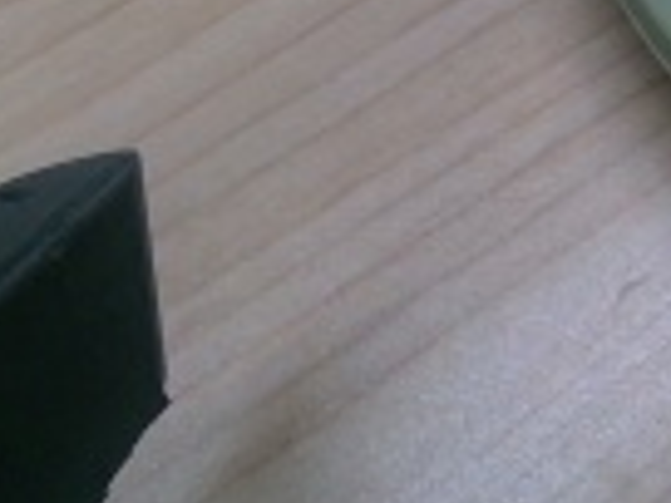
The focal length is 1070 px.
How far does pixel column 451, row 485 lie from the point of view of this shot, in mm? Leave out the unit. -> 115
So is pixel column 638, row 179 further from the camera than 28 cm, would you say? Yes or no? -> no
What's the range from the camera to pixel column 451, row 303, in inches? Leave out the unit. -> 4.8
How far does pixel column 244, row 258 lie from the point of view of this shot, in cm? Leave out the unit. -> 13.1
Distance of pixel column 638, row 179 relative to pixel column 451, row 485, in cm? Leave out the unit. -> 4.1
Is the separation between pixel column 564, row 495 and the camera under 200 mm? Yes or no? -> yes
